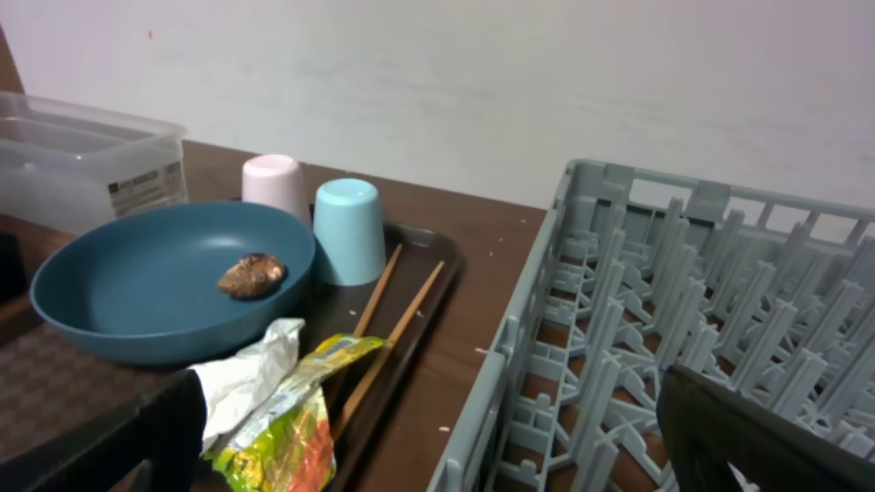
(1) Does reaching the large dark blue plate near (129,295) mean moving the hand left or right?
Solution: left
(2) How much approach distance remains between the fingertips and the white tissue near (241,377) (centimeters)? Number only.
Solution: 13.6
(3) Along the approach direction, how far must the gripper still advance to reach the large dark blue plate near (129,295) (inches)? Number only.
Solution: 9.8
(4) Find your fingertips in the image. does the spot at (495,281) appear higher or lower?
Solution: higher
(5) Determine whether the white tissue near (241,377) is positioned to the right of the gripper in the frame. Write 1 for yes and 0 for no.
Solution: 0
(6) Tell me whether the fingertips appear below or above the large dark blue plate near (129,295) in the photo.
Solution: below
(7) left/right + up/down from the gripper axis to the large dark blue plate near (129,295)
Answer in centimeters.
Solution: 26.1 to the left, 12.5 down
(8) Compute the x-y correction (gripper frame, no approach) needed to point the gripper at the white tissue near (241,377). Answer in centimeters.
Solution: 11.7 to the left, 11.3 down
